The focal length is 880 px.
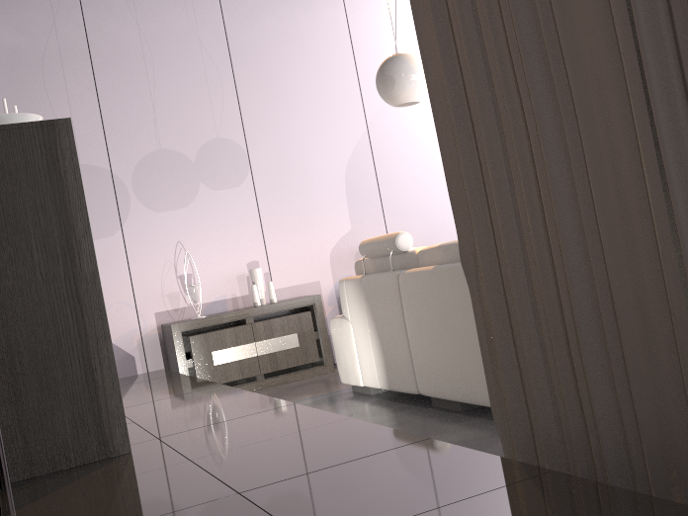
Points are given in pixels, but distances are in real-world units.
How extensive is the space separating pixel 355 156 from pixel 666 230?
536cm

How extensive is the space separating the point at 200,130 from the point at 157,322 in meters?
1.41

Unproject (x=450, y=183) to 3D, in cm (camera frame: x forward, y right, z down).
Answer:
(215, 26, -18)

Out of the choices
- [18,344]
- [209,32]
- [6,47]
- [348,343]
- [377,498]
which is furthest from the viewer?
[209,32]

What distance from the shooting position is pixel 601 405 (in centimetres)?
177

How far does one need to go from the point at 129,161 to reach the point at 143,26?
0.99 meters

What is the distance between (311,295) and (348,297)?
1.82m

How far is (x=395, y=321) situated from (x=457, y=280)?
2.25 feet

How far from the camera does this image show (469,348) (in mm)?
3663

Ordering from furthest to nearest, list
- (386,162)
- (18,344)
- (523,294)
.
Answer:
(386,162) > (18,344) > (523,294)

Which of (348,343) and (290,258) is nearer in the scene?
(348,343)

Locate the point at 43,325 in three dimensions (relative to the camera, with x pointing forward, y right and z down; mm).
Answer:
(2698, -923, 207)

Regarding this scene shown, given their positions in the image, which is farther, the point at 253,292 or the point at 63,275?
the point at 253,292

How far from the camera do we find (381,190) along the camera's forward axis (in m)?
6.86

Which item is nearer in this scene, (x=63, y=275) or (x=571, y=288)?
(x=571, y=288)

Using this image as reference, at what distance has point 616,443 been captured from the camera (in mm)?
1767

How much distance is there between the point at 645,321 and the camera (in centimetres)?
162

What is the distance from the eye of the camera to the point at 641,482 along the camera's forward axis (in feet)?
5.62

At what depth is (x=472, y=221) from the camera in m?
2.09

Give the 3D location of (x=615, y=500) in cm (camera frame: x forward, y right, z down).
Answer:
(146, 45, 40)

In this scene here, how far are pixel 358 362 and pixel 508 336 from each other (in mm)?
2812

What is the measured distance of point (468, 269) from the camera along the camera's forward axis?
2.15m

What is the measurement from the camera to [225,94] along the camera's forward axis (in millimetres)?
6443
